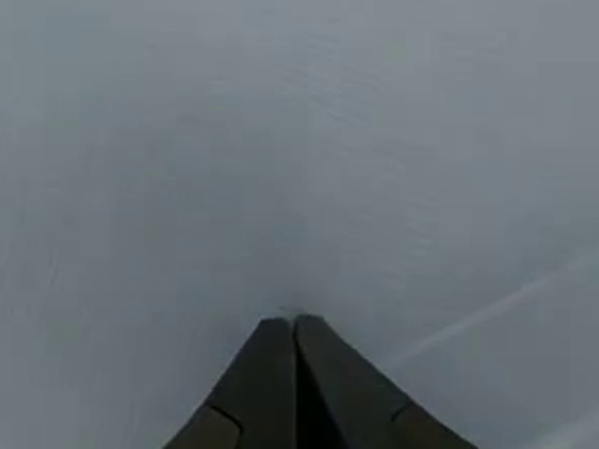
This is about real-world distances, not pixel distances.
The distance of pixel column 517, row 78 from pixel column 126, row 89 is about 0.061 m.
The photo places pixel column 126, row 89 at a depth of 0.098 m.
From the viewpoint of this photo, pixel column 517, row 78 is 0.109 m away.
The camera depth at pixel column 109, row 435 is 0.106 m.
